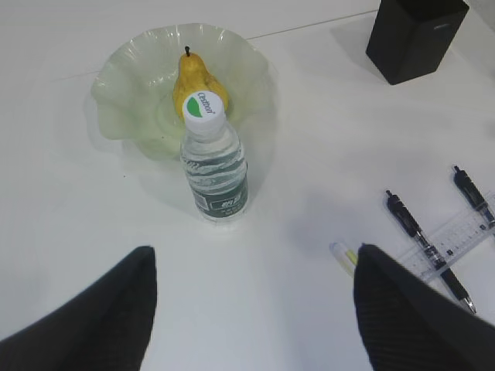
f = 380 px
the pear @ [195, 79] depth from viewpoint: 17.5 inches.
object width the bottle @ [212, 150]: 2.2 inches.
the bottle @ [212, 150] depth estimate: 12.3 inches.
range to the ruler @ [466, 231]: 16.2 inches.
